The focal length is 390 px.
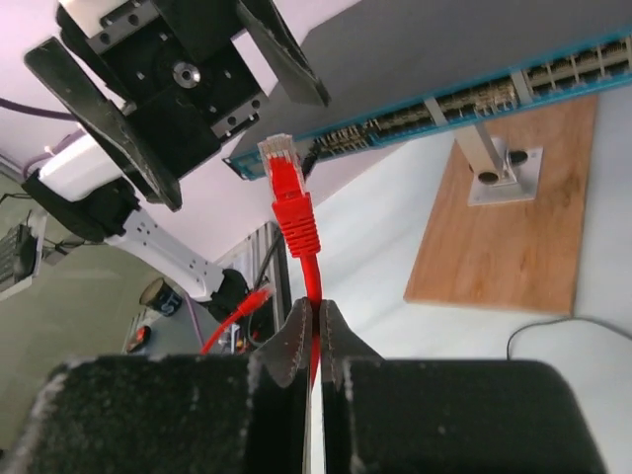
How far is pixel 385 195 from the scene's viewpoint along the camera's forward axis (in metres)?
0.754

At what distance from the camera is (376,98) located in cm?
34.5

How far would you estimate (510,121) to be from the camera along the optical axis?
0.634m

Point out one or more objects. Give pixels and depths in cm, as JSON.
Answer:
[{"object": "glossy red plastic plug", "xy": [286, 183], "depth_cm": 13.2}]

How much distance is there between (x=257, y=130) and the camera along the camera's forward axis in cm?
47.8

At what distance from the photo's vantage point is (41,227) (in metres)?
0.739

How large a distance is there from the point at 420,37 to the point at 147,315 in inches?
38.53

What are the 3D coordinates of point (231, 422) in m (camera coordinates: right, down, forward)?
(-0.008, 0.017, 0.035)

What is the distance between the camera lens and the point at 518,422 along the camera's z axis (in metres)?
0.035

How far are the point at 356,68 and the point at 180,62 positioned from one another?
0.219 meters

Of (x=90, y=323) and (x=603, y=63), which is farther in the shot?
(x=90, y=323)

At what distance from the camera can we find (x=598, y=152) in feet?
1.716

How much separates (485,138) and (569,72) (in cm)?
23.5

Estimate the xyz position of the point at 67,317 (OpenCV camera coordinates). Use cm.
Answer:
(-101.6, 31.1, 153.4)

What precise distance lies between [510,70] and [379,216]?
1.548ft

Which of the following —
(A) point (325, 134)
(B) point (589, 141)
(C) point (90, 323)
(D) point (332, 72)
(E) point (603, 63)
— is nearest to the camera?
(E) point (603, 63)

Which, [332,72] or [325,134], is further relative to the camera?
[332,72]

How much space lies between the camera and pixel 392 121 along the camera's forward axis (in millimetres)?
337
